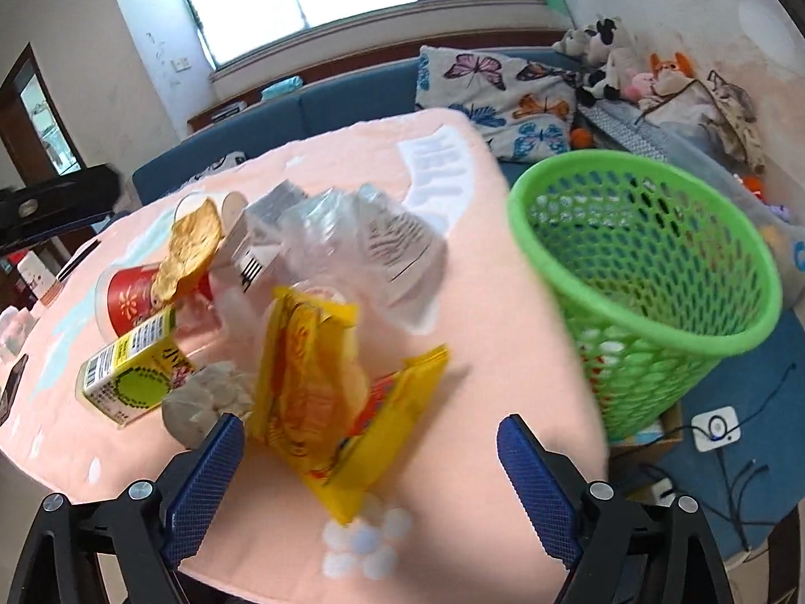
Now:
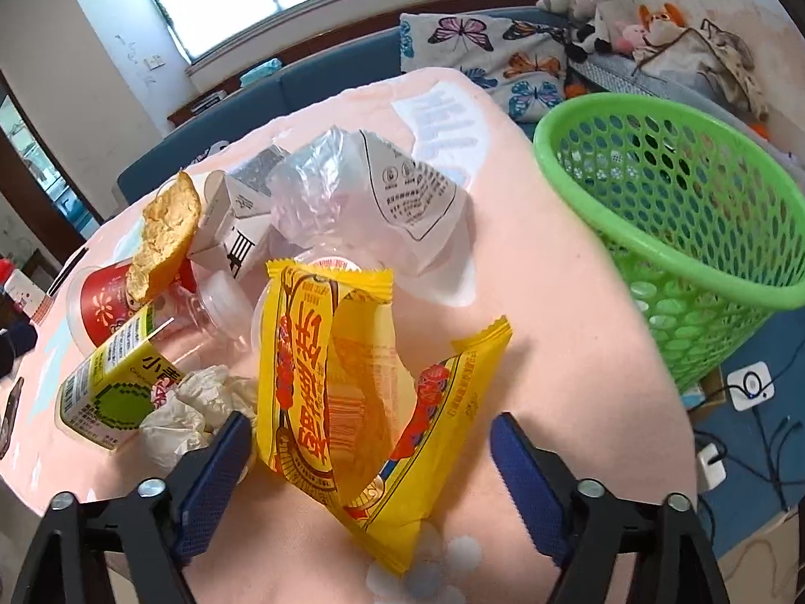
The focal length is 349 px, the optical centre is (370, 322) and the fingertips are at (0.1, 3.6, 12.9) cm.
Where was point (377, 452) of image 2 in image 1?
[337, 430]
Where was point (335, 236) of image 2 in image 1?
[327, 272]
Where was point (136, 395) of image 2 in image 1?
[152, 379]
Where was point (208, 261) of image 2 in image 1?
[223, 276]
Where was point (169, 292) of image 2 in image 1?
[189, 297]
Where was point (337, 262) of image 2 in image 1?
[326, 291]
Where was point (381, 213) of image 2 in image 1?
[364, 258]
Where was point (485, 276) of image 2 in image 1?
[445, 311]
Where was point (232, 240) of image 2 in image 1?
[246, 261]
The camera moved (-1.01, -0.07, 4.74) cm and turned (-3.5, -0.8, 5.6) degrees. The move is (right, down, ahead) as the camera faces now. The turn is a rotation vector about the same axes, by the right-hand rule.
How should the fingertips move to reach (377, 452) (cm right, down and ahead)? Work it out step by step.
Same point in image 1: (337, 430)
Lens distortion: small
Without the rotation = (337, 430) rotated by (3.5, 0.8, -5.6) degrees = (352, 409)
Disparity in y = 409 - 452 = -43 px
Pixels from centre = 409 - 322 = 87 px
Depth = (focal length × move down - pixels from centre × move ahead) / disparity = (349 × (-0.07) - 87 × 4.74) / (-43) = (-24.43 - 412.38) / (-43) = -436.81 / (-43) = 10.2 cm
Right of the camera ≈ 0.2 cm
Down from the camera ≈ 4.0 cm
From the fingertips = (right, down, depth) - fingertips = (0.2, 4.0, 10.2) - (0.1, 3.6, 12.9) = (0.1, 0.4, -2.7) cm
Is that point where the fingertips would close? maybe
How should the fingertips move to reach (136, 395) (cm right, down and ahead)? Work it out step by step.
Same point in image 1: (152, 379)
Lens distortion: too large to triangulate
Estimated depth ≈ 17.2 cm
Right of the camera ≈ -14.2 cm
Down from the camera ≈ 4.4 cm
From the fingertips = (right, down, depth) - fingertips = (-14.2, 4.4, 17.2) - (0.1, 3.6, 12.9) = (-14.3, 0.8, 4.3) cm
Is that point where the fingertips would close? no
